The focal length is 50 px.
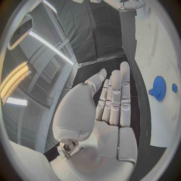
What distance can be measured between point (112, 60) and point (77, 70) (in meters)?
1.036

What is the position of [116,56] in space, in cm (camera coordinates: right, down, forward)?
(59.0, -66.7, 103.5)

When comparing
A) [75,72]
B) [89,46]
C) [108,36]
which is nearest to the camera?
[108,36]

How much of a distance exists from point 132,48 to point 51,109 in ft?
5.752

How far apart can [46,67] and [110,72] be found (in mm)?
1988

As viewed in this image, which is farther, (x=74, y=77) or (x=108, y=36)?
(x=74, y=77)

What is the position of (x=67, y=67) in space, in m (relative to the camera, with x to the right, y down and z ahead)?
(-1.071, -0.827, 2.002)

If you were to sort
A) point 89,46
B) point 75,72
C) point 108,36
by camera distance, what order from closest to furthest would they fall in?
1. point 108,36
2. point 89,46
3. point 75,72

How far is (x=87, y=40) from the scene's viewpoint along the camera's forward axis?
986mm

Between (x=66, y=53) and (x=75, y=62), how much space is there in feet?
2.694

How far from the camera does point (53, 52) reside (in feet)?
4.562

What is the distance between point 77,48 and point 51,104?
1458mm

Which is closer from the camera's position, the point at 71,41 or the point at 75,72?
the point at 71,41

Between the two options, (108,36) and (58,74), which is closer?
(108,36)

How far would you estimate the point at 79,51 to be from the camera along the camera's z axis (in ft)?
4.168

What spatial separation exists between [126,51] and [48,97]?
2.038 m

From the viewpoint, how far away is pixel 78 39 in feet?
3.302

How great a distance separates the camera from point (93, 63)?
131.6 cm

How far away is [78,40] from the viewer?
1.022 metres

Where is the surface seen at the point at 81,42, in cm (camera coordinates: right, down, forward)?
(-25.7, -96.6, 106.1)

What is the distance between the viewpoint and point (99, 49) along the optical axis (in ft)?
3.550

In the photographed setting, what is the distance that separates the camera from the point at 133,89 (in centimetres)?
62.2
